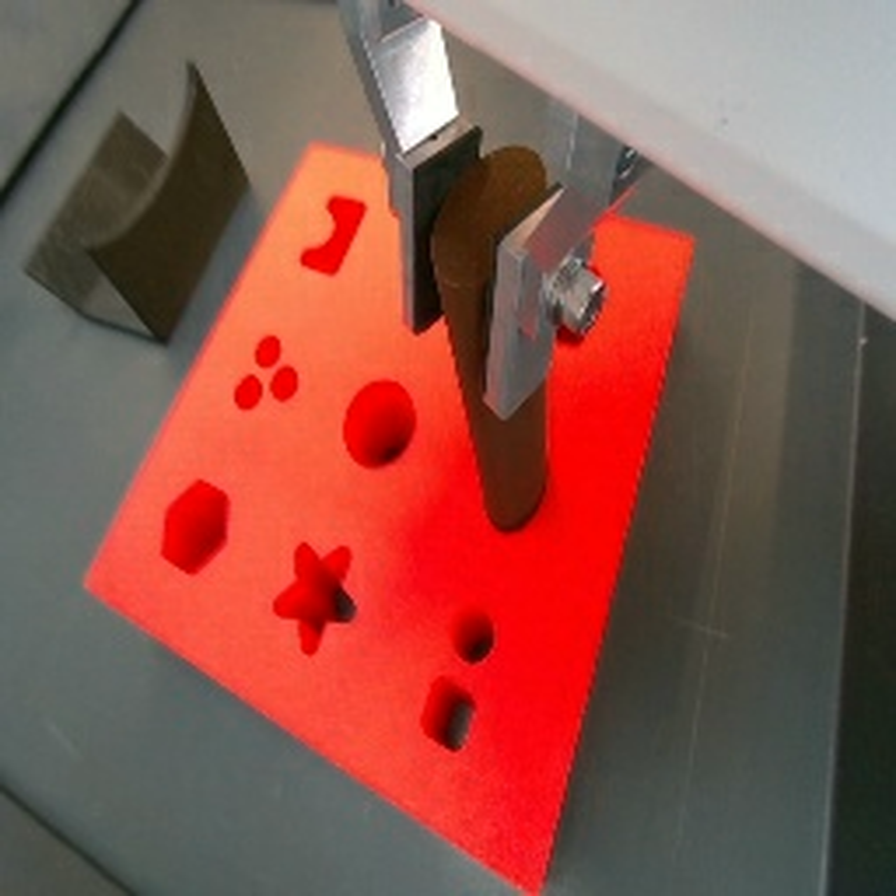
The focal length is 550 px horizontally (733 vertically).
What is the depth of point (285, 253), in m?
0.310
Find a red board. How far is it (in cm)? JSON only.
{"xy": [313, 537], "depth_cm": 24.8}
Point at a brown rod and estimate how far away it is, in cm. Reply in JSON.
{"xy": [502, 187], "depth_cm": 13.1}
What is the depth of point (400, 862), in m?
0.241
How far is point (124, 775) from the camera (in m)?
0.278
